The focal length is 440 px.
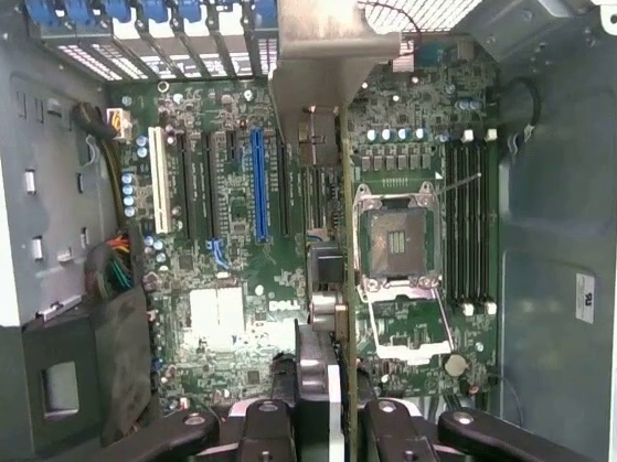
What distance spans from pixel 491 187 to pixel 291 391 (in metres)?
0.315

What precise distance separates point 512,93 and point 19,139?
1.140ft

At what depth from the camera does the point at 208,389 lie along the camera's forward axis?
380mm

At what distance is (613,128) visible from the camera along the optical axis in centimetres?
23.9

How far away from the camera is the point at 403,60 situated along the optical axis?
338 mm

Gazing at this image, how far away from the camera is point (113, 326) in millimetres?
281

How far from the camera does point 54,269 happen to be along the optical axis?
0.263 m

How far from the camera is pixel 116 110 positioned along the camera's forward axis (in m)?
0.333

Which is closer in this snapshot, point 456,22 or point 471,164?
point 456,22

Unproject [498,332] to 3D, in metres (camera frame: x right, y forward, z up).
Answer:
(0.171, 0.392, -0.092)

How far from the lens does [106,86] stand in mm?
351

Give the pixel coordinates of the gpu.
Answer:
(339,257)

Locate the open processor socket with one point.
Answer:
[400, 240]

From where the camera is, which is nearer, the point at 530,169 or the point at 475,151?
the point at 530,169

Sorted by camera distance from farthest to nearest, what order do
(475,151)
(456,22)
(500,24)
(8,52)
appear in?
(475,151) > (456,22) > (500,24) > (8,52)

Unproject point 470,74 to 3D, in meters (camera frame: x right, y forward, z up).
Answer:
(0.138, 0.372, 0.133)

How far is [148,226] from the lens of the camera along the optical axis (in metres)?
0.360

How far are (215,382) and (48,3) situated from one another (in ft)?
0.993

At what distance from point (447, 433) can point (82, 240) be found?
28.6cm
